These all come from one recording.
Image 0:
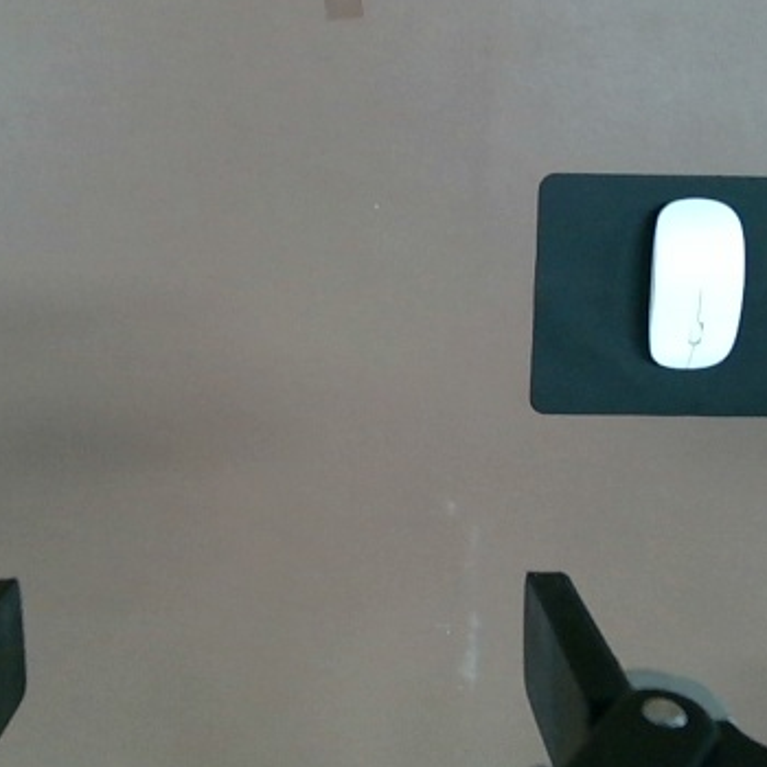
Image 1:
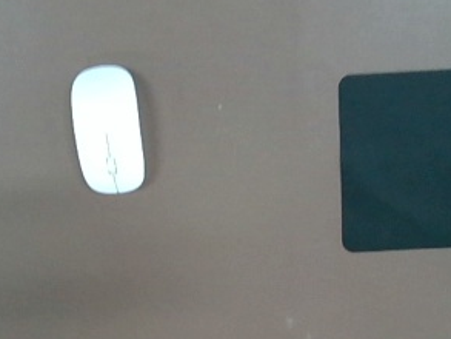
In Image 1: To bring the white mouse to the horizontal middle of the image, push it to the right.
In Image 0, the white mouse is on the right.
